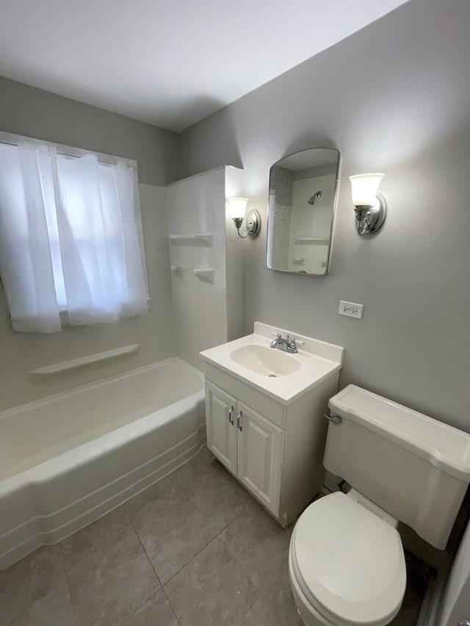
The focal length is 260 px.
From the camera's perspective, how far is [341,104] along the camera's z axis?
123 cm

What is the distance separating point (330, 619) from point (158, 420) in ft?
3.88

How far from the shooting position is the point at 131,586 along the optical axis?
1151 mm

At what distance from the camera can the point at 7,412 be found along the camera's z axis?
1743 mm

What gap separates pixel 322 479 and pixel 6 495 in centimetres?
164

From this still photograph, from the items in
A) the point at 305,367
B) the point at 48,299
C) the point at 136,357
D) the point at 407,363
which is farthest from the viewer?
the point at 136,357

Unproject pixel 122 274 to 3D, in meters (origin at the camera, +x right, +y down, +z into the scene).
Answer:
(-0.88, -0.30, 2.00)

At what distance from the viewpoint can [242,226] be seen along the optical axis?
1.82 metres

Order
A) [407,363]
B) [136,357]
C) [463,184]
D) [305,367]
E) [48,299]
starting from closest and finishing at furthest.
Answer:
[463,184]
[407,363]
[305,367]
[48,299]
[136,357]

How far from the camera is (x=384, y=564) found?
882mm

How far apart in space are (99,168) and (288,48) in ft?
4.41

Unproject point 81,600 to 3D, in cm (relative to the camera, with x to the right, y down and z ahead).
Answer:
(-66, 123, 110)

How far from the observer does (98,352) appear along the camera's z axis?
2090mm

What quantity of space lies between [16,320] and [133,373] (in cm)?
94

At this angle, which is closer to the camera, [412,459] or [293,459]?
[412,459]

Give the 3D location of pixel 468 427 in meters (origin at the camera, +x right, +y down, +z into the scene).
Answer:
(0.96, 0.47, 1.06)

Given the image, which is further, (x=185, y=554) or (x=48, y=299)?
(x=48, y=299)

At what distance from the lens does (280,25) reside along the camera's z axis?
3.66 ft

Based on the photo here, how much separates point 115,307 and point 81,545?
1403 mm

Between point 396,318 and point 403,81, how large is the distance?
973 mm

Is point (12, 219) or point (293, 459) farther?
point (12, 219)

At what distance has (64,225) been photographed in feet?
5.48

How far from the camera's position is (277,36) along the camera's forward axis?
118 centimetres
